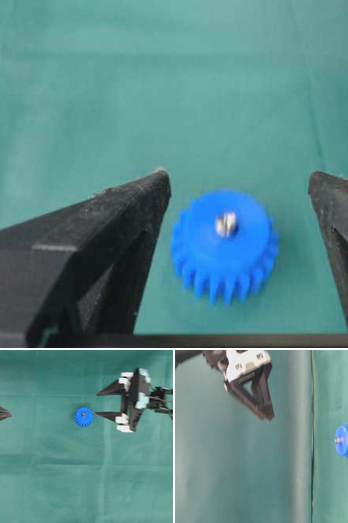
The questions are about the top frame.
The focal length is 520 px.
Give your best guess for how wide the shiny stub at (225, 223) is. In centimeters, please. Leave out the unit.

1.3

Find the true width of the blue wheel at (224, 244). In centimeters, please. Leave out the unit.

6.3

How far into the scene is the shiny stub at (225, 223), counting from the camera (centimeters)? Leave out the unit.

28.9

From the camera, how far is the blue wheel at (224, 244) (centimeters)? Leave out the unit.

28.8

